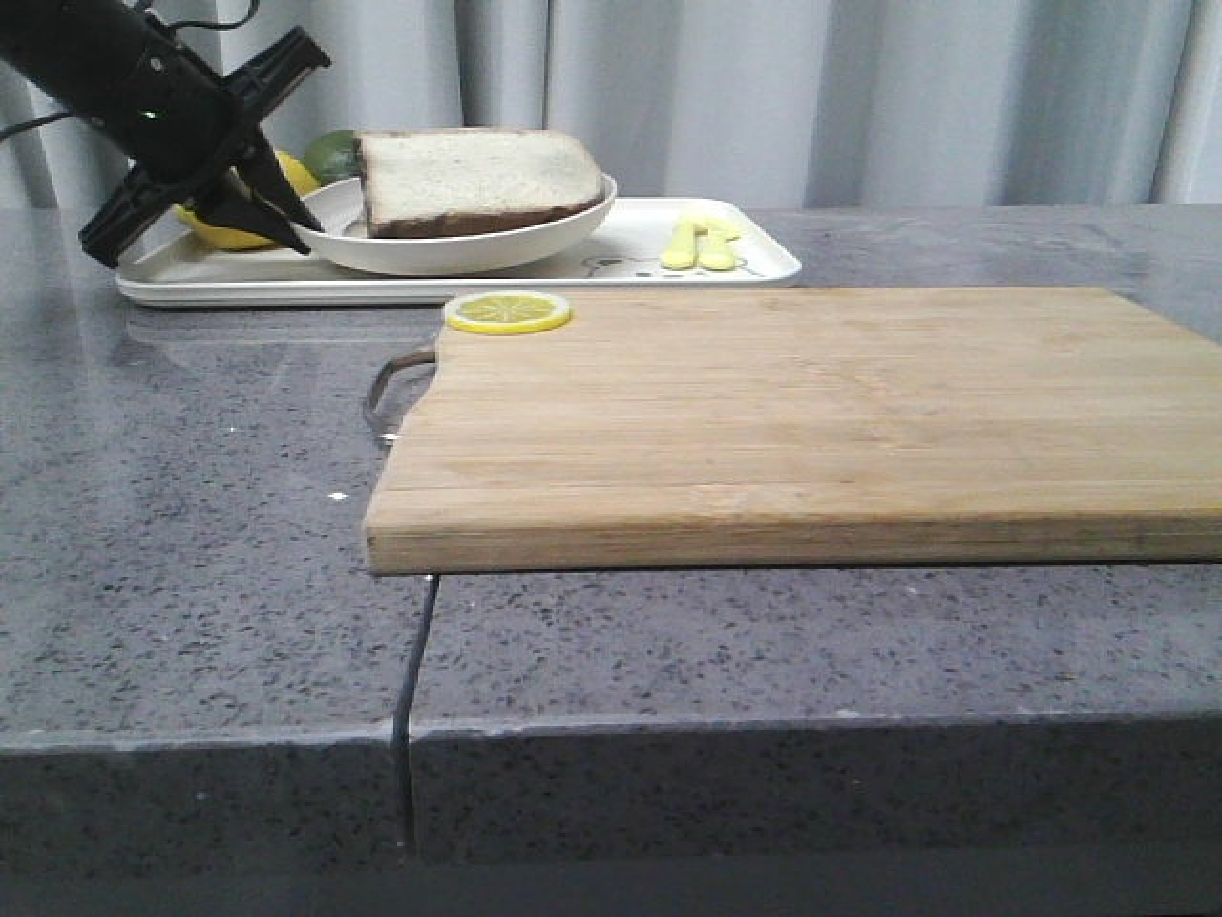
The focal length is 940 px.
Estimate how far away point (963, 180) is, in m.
0.82
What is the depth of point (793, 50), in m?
0.77
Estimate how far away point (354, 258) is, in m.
0.50
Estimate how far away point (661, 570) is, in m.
0.26
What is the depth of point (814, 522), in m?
0.26
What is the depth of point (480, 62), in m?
0.78
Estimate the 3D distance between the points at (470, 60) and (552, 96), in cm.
9.6
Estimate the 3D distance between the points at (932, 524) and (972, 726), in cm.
6.4
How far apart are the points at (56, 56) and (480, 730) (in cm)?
38.5
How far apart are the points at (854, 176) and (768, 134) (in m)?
0.12
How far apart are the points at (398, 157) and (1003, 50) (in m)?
0.52
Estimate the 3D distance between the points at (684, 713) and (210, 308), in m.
0.39
